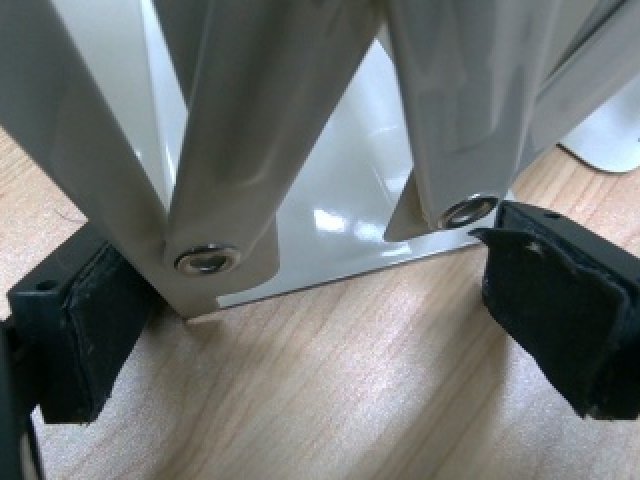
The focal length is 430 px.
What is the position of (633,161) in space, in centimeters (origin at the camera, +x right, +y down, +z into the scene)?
(8.3, -2.1, 12.0)

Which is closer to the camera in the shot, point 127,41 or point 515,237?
point 515,237

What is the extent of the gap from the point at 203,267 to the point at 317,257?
4.6 cm

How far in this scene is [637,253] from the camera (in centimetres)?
11.0

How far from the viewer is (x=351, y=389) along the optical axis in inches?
3.61

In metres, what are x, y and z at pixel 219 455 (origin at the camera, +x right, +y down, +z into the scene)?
(-0.020, 0.043, 0.085)

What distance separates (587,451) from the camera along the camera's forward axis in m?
0.090

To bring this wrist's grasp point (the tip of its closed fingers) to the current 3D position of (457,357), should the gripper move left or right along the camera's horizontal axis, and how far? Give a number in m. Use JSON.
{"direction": "right", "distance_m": 0.027}

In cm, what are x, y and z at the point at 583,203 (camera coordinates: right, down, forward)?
(6.7, -0.9, 11.5)

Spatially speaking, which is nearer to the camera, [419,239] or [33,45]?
[33,45]

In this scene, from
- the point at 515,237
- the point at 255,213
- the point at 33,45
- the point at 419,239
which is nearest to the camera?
the point at 33,45

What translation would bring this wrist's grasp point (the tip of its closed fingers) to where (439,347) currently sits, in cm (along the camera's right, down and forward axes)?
(2.3, 1.7, -1.6)

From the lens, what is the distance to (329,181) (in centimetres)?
11.3

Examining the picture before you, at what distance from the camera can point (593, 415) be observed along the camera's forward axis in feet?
0.233

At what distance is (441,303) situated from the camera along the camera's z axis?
10.1 centimetres

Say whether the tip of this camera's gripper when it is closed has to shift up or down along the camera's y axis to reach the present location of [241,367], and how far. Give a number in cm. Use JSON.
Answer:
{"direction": "down", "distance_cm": 2.1}

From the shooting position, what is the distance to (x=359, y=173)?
114 mm

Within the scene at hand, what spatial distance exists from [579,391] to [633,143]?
8.3 centimetres

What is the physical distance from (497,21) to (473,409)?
78 mm

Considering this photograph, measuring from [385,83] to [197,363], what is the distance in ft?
0.303

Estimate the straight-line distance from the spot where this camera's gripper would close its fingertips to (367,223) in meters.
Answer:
0.015

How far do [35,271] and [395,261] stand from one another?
74mm

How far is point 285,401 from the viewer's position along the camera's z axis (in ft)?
0.295

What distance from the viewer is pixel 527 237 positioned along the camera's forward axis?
81mm

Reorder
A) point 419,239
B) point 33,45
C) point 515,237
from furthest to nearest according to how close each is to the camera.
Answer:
point 419,239, point 515,237, point 33,45

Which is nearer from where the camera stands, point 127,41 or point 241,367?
point 241,367

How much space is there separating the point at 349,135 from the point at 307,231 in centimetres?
3.2
